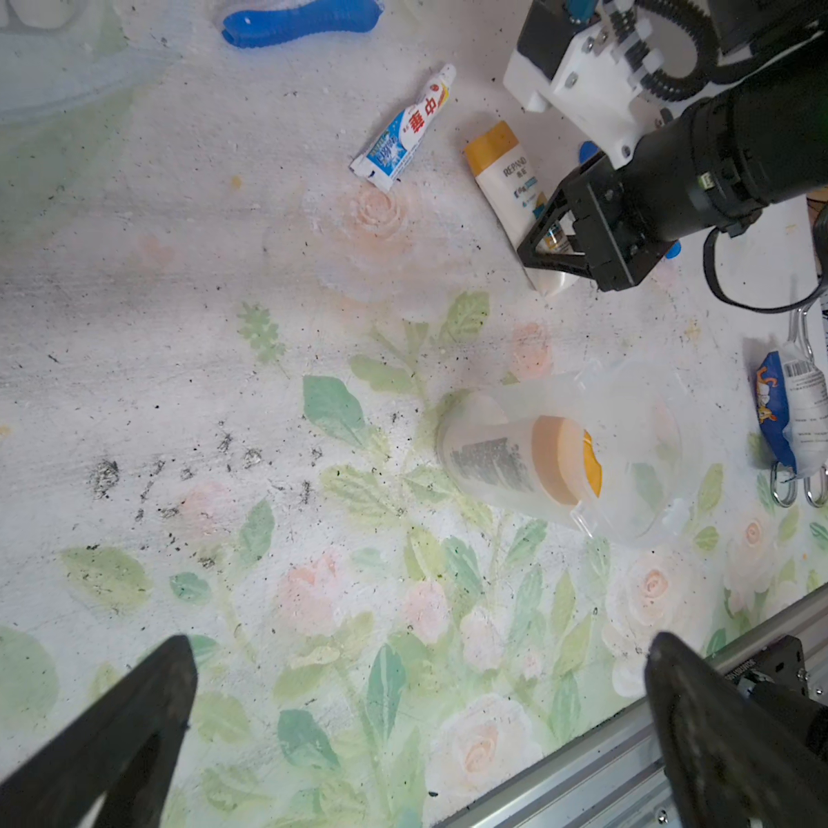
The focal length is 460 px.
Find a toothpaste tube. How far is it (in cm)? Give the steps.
Pixel: (388, 156)
Endpoints: (367, 179), (448, 92)
Size in pixels = √((448 - 367)² + (179 - 92)²) = 119 px
True size ≈ 8.5 cm
Distance = focal length × true size / size in pixels = 460 × 8.5 / 119 = 32.9 cm
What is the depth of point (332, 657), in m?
0.277
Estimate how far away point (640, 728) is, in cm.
38.6
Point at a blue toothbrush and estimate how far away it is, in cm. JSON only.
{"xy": [250, 30], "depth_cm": 26.8}
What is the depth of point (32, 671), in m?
0.216
